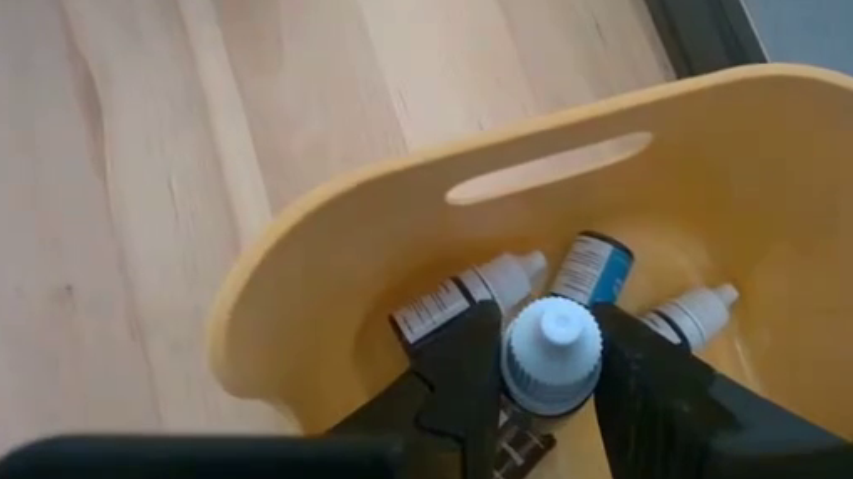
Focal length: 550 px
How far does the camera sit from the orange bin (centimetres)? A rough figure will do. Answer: 14 centimeters.
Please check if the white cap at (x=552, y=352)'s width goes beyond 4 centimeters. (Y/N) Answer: N.
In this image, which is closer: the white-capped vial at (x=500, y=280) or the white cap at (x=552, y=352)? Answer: The white cap.
